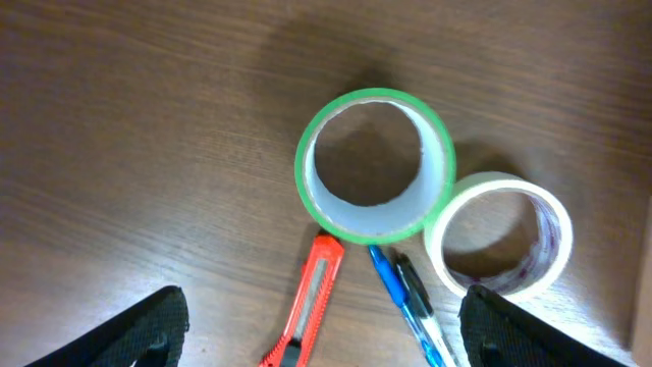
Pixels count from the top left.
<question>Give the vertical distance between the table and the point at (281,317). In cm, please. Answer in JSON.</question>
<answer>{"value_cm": 0.0}</answer>
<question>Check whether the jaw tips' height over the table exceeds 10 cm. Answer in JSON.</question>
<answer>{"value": true}</answer>
